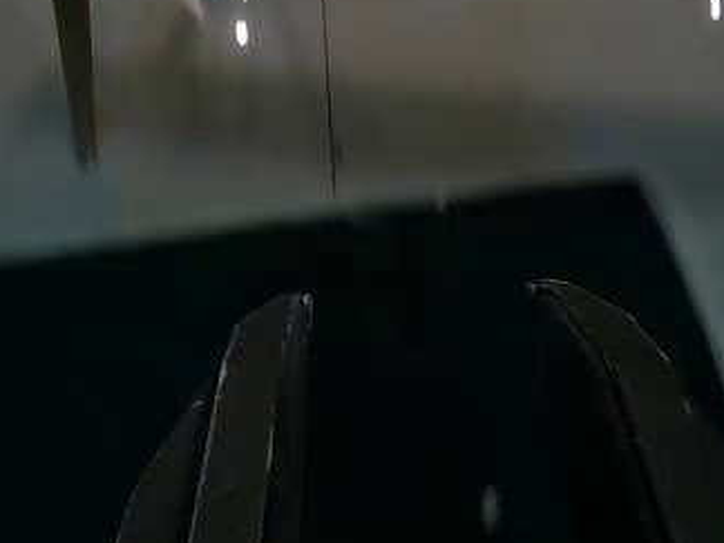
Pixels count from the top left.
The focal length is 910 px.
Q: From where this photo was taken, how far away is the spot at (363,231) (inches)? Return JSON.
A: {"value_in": 40}
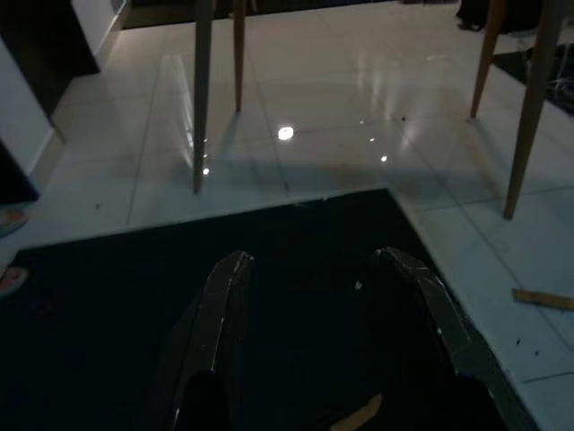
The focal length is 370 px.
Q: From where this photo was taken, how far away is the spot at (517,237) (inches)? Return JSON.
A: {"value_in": 44}
